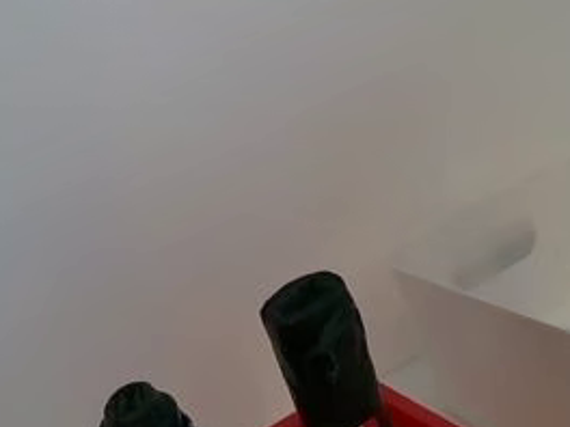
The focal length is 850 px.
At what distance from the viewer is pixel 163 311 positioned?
542mm

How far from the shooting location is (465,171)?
63.7cm

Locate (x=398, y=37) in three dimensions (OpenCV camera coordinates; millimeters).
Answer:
(78, -122, 589)

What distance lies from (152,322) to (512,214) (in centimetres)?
26.1

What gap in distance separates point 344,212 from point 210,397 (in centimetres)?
15.6

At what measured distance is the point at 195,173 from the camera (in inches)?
21.13

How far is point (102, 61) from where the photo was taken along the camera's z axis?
0.497m

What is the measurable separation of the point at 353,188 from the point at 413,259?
0.224 ft

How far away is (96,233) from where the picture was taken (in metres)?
0.513

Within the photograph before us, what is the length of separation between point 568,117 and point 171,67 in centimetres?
33.5

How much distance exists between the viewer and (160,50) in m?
0.513

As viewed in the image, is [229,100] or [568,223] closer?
[229,100]

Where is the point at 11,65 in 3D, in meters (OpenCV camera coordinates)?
(-0.152, -0.082, 0.474)

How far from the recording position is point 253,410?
58.8cm

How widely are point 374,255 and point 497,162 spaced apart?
0.126 meters

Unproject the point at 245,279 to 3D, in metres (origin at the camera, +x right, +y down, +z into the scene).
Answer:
(-0.026, 0.044, 0.566)

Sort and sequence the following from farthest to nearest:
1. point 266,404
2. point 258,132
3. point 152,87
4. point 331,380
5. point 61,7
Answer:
point 266,404 > point 258,132 > point 152,87 > point 61,7 > point 331,380

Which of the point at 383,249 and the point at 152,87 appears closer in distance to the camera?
the point at 152,87

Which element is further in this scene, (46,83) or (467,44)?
(467,44)

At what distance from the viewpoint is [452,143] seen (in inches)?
24.68

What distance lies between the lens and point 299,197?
57.4 centimetres

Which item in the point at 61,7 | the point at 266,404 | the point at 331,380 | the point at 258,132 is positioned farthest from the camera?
the point at 266,404

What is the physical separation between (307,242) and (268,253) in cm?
3.0
